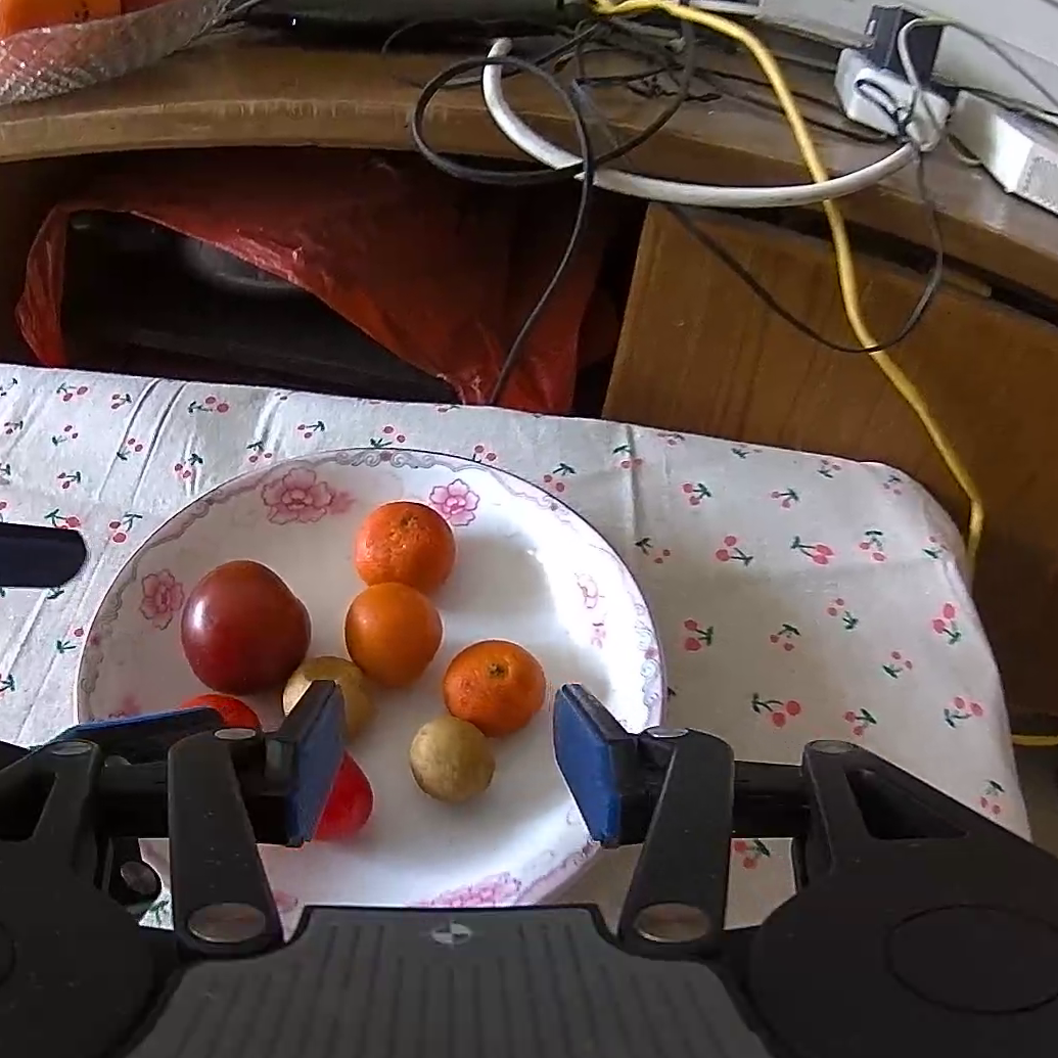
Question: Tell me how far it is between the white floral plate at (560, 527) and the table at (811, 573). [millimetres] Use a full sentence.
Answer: The actual distance between the white floral plate at (560, 527) and the table at (811, 573) is close to 108 millimetres.

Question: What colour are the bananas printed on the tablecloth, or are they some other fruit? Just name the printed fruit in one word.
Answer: Cherries

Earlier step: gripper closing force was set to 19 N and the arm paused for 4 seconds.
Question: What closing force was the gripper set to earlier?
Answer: The gripper's closing force was set to 19 N.

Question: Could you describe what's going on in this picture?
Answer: A gripper with blue-padded fingers is held over a floral plate of small orange, red and tan fruits on a cherry-patterned cloth. Behind it is wooden furniture with a red plastic bag on a shelf and a tangle of black, white and yellow cables on top.

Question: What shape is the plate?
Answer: The plate is round.

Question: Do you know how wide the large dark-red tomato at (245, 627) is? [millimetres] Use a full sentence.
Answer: The breadth of the large dark-red tomato at (245, 627) is about 40 millimetres.

